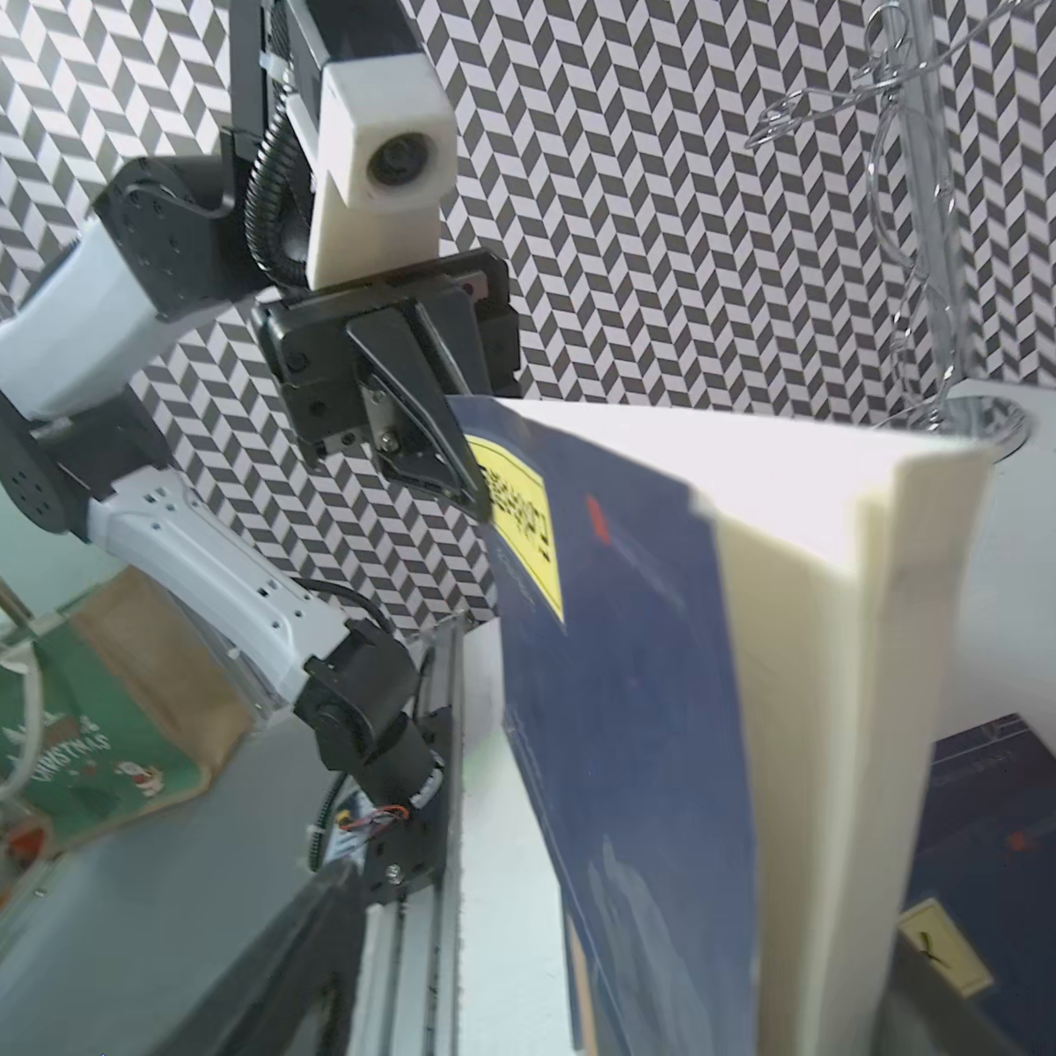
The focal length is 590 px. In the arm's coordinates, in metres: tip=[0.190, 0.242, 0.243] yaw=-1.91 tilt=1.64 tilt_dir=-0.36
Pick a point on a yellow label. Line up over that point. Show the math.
Yellow label: pixel (927, 918)
Going straight down, the gripper lands: below the image
Error right in the image: about 0.103 m
Error up in the image: about 0.101 m
Image right, in the arm's axes = (cos(yaw), sin(yaw)) = (cos(-1.91), sin(-1.91)) = (-0.333, -0.943)
Image up, in the arm's axes = (-sin(yaw), cos(yaw)) = (0.943, -0.333)
Move = error right * image right + error up * image up = 0.103 * (-0.333, -0.943) + 0.101 * (0.943, -0.333) = (0.061, -0.131) m
New position = tip + move = (0.190, 0.242) + (0.061, -0.131) = (0.251, 0.111) m
Distance to move = sqrt(0.061^2 + (-0.131)^2) = 0.145 m
Lined up before moving (within 0.02 m)? 0.145 >= 0.02, so no
